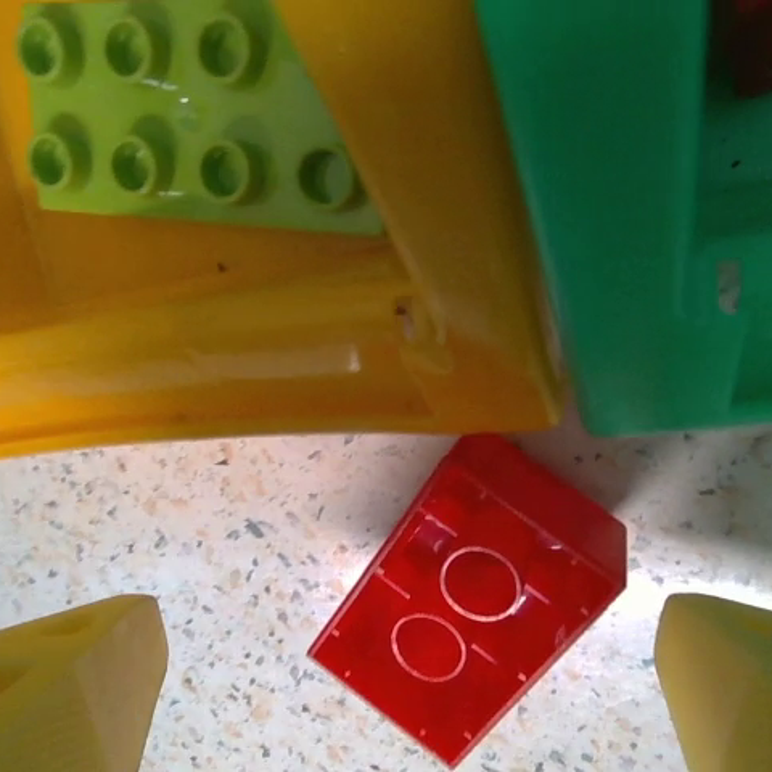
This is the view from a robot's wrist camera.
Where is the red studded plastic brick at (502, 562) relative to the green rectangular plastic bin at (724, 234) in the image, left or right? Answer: left
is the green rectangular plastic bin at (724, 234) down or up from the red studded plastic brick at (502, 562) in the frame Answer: up
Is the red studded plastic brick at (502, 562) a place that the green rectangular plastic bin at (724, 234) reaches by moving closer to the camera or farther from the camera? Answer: farther
